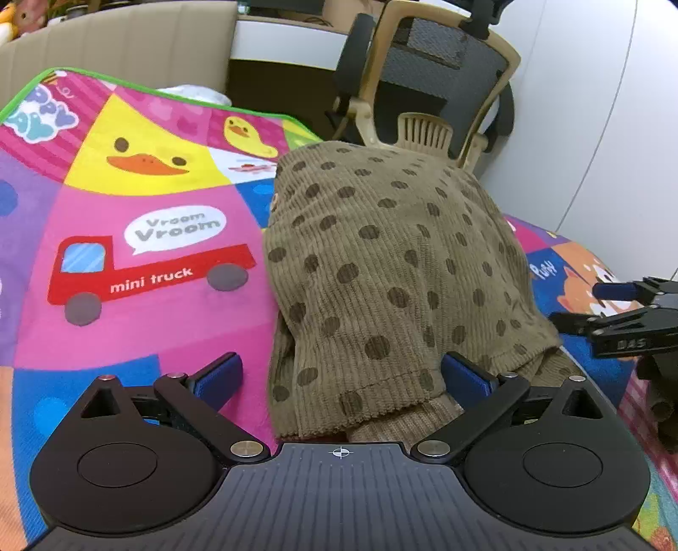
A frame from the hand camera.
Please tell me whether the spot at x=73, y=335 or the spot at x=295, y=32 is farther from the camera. It's the spot at x=295, y=32.
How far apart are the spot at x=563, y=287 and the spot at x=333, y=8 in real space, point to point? roughly 1590 mm
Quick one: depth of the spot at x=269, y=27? 819 mm, roughly.
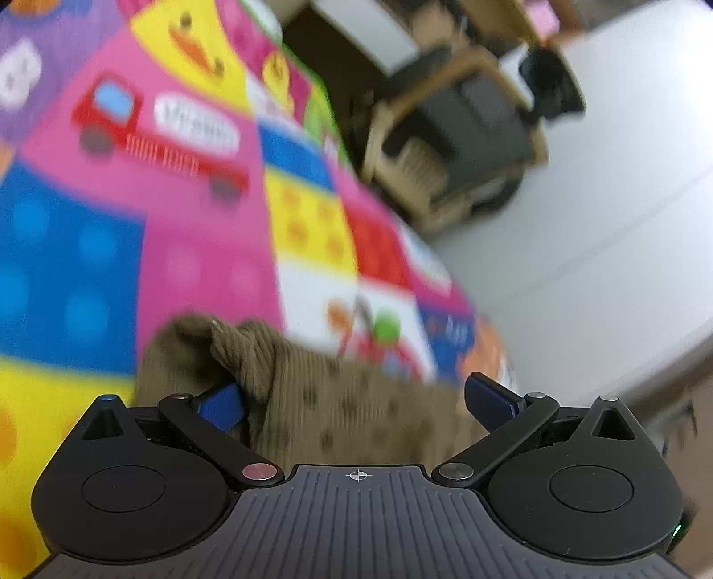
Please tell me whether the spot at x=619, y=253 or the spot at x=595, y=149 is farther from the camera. It's the spot at x=595, y=149.
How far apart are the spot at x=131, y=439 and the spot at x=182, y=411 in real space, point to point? roughly 20 mm
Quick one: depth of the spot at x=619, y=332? 667 mm, roughly.
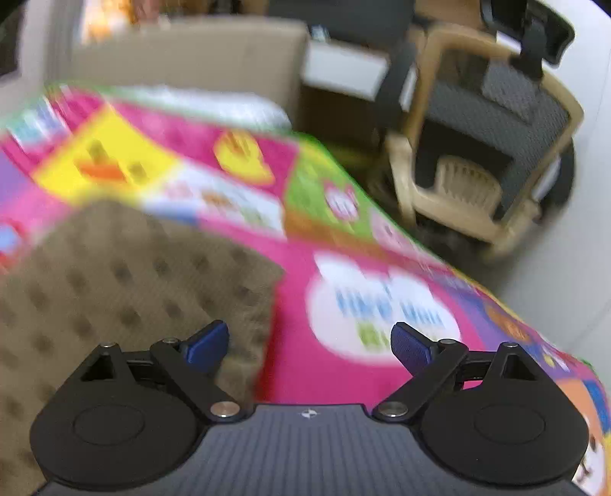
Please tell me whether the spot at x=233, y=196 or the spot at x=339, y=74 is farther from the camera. It's the spot at x=339, y=74.
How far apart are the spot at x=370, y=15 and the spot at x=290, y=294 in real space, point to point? roughly 1393 mm
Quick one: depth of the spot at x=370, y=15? 945 mm, roughly.
